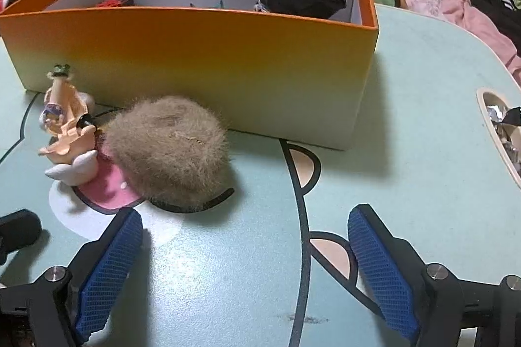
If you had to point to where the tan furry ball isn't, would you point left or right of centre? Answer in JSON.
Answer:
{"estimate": "right"}
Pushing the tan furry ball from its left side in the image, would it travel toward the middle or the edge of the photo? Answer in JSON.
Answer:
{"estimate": "the middle"}
